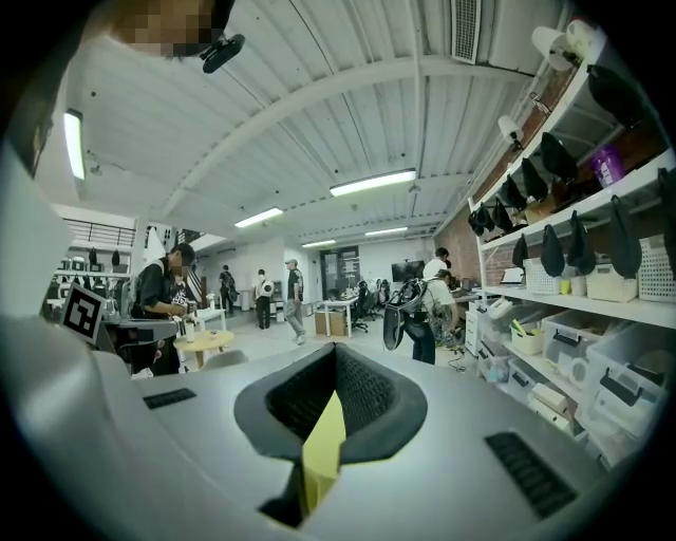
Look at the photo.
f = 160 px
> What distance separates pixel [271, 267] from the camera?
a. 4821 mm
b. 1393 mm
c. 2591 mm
a. 4821 mm
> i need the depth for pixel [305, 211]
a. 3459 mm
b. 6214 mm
a. 3459 mm
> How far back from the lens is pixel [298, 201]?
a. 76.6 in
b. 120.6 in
b. 120.6 in
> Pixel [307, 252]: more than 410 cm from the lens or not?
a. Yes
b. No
a. Yes
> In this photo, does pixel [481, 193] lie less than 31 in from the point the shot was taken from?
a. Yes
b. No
b. No
